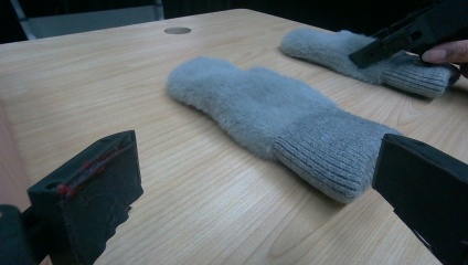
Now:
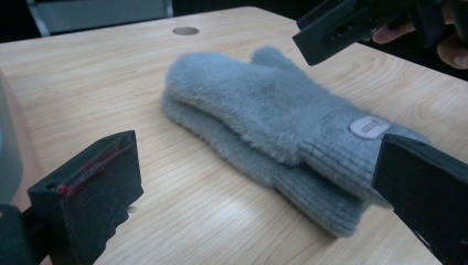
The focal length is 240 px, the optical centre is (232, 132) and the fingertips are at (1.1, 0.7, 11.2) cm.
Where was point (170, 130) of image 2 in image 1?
[164, 119]
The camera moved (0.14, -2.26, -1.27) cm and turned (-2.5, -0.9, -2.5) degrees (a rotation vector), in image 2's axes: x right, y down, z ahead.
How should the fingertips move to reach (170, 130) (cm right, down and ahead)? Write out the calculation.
Match in image 1: (164, 119)
Lens distortion: small
Without the rotation = (164, 119) rotated by (2.5, 0.9, 2.5) degrees = (169, 106)
Parallax in y = 106 - 130 = -24 px
Pixels from centre = 106 - 132 = -26 px
Depth = (focal length * move down - pixels from centre * move ahead) / parallax = (240 * (-2.26) - (-26) * (-1.27)) / (-24) = (-542.4 - 33.02) / (-24) = -575.42 / (-24) = 24.0 cm
Right of the camera = (x - centre x) * depth / focal length = (170 - 232) * 24.0 / 240 = -6.2 cm
Down from the camera = (y - centre y) * depth / focal length = (130 - 132) * 24.0 / 240 = -0.2 cm
From the fingertips = (right, down, depth) - fingertips = (-6.2, -0.2, 24.0) - (1.1, 0.7, 11.2) = (-7.3, -0.9, 12.8) cm
Between the fingers? no
